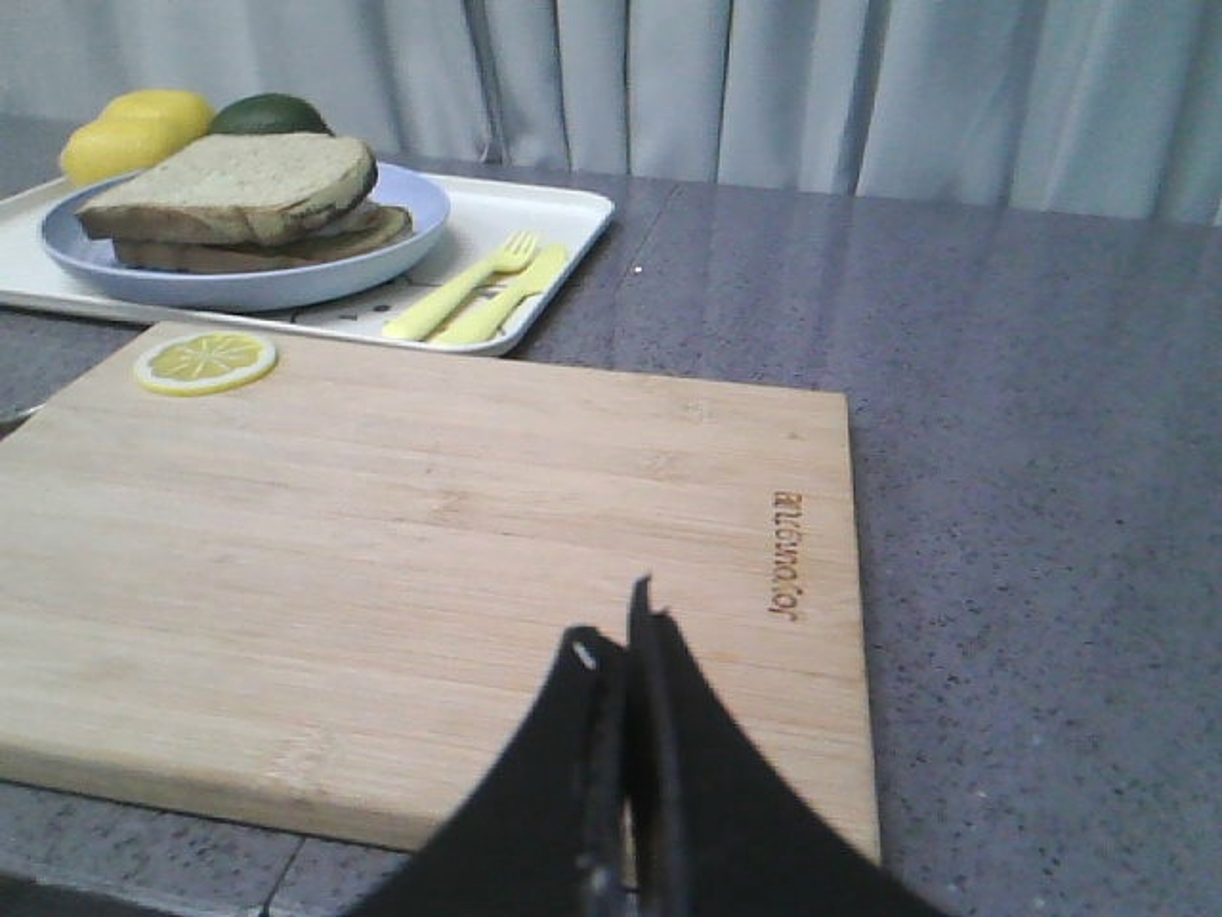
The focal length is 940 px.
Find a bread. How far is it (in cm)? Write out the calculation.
Position in the image: (231, 190)
Opposite edges: (99, 194), (372, 186)
Size in pixels = sqrt((372 - 99)**2 + (194 - 186)**2) = 273 px
True size ~ 15.2 cm
Distance from the camera = focal length * true size / size in pixels = 940 * 15.2 / 273 = 52.3 cm
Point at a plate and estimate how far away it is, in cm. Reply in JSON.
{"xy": [260, 291], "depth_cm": 47.7}
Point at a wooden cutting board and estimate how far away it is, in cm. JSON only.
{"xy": [291, 593], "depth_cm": 29.5}
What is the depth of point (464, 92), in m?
0.758
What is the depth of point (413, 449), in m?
0.367
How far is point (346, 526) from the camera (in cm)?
32.4
